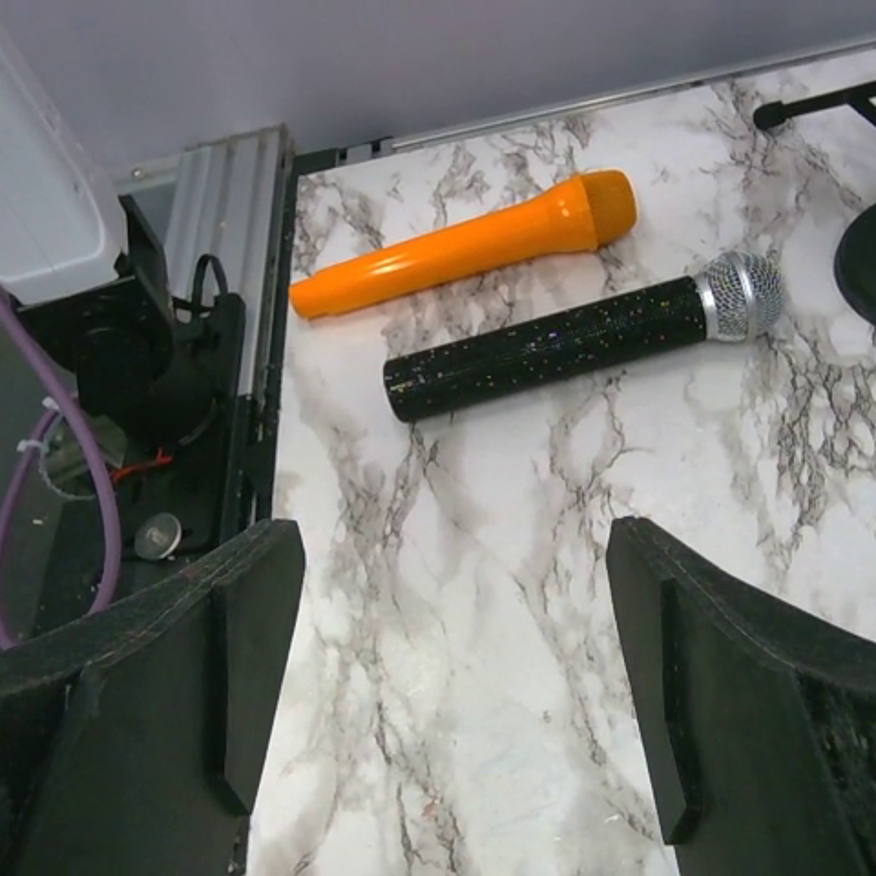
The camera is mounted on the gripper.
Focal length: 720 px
Which horizontal side of the microphone at <730, 302> does the robot's hand occupy in the photo?
Answer: left
Would moving the gripper ahead by 10 cm carry its fingertips past the microphone at <730, 302>? True or false?
Answer: false
